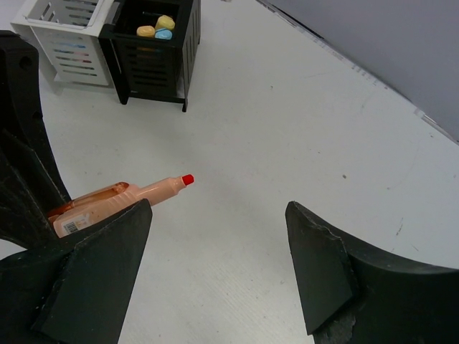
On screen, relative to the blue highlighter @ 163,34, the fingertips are lower.
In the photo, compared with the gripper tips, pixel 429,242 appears lower.
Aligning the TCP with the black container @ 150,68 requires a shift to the left.
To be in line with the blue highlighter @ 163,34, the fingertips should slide 3.2 in left.
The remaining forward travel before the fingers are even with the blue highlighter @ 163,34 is 11.5 in.
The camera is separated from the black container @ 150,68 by 15.9 in.
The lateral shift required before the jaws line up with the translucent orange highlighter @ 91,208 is 2.7 in left.
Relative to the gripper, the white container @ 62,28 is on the left.
